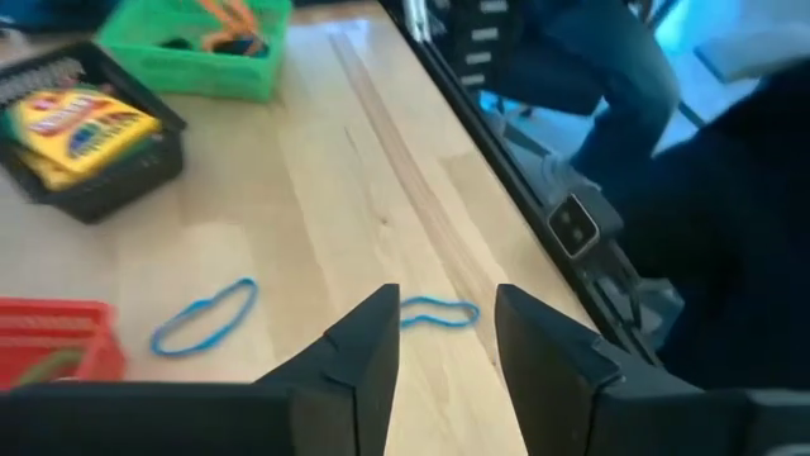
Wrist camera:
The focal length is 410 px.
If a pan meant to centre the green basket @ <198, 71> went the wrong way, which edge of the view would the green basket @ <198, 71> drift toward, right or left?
left

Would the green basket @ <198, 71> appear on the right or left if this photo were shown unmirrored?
left

